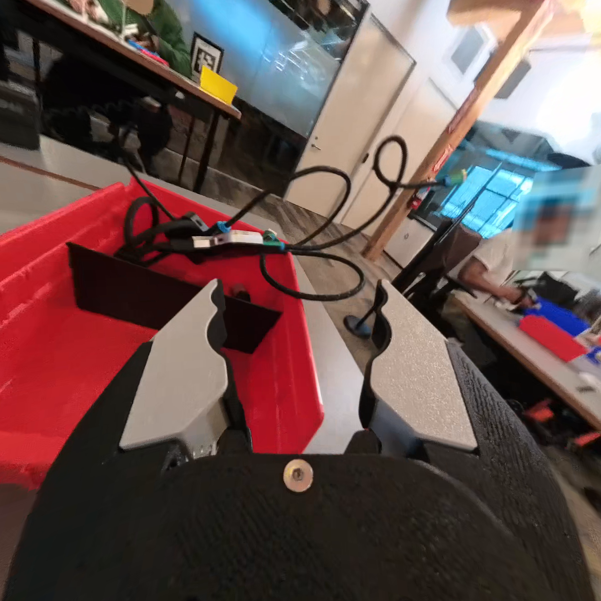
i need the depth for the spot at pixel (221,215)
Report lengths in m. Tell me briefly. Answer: About 0.34 meters from the camera.
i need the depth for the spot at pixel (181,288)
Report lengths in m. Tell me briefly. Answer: About 0.24 meters from the camera.
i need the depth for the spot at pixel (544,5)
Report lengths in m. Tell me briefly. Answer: About 2.32 meters from the camera.
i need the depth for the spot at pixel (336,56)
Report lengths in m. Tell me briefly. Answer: About 3.20 meters from the camera.
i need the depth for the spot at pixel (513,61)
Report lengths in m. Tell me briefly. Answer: About 2.56 meters from the camera.
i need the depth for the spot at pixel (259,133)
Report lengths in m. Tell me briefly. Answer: About 3.51 meters from the camera.
